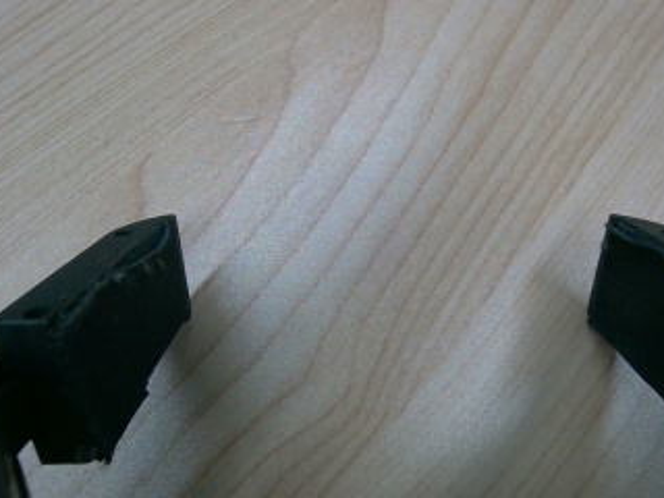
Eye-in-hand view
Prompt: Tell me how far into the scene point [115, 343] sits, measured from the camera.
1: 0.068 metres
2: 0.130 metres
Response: 1: 0.068 metres

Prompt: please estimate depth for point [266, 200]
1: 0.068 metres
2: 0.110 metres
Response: 2: 0.110 metres

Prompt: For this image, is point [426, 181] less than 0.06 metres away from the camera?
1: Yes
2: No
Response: 2: No

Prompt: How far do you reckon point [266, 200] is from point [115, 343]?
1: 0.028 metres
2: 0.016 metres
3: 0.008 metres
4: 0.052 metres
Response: 4: 0.052 metres

